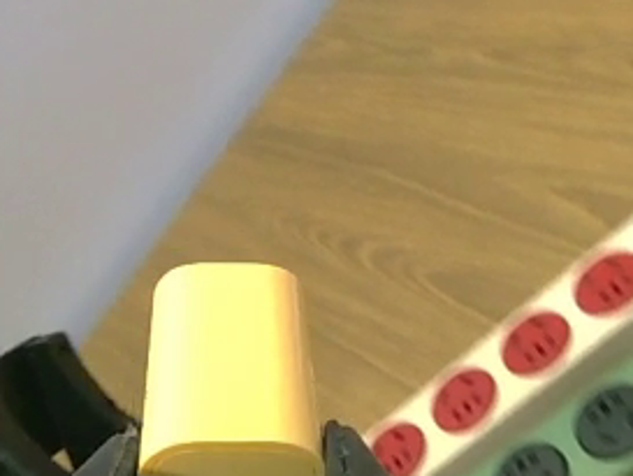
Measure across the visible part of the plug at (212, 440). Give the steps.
Real size ~ 2.5 cm
Endpoints: (142, 440), (318, 440)
Apparent size = 318 - 142 = 176 px
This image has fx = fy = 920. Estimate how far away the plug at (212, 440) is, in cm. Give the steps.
Distance from the camera = focal length * real size / apparent size = 920 * 2.5 / 176 = 13.1 cm
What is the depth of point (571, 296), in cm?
44.1
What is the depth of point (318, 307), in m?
0.608
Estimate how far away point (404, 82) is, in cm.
67.5
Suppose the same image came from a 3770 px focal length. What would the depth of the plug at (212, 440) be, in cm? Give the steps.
Distance from the camera = focal length * real size / apparent size = 3770 * 2.5 / 176 = 53.6 cm
